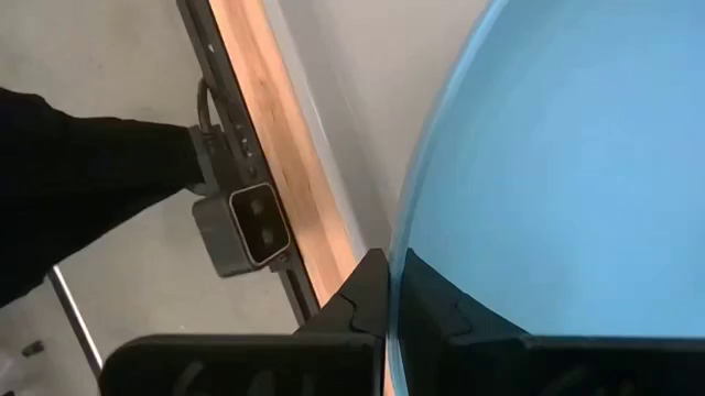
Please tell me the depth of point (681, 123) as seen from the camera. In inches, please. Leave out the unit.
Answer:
4.4
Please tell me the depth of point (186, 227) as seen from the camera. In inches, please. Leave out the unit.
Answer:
48.3
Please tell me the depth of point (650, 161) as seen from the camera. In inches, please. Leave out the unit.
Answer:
4.6
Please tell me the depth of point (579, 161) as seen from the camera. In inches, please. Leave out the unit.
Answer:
4.6
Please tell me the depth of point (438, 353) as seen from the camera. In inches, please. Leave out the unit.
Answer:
2.4
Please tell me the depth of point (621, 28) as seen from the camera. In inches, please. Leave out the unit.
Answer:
4.0
